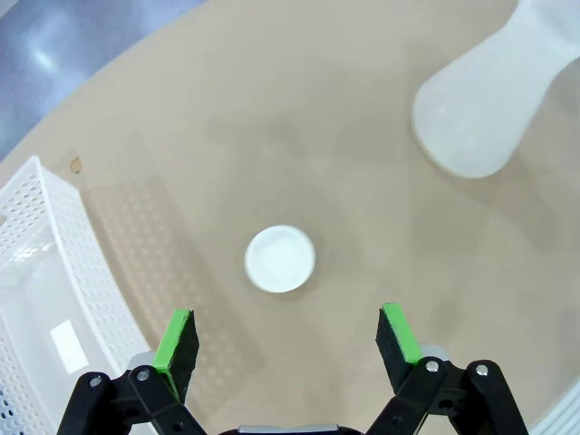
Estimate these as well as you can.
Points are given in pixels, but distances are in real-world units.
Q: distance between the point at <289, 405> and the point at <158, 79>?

339 mm

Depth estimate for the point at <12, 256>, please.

282 mm

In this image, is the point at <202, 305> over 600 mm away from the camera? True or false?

false

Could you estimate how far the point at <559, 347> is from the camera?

236 mm

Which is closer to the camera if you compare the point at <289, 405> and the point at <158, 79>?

the point at <289, 405>

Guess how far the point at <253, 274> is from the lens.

257 mm

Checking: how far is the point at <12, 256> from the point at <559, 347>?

609 mm

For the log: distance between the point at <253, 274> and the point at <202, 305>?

54 mm

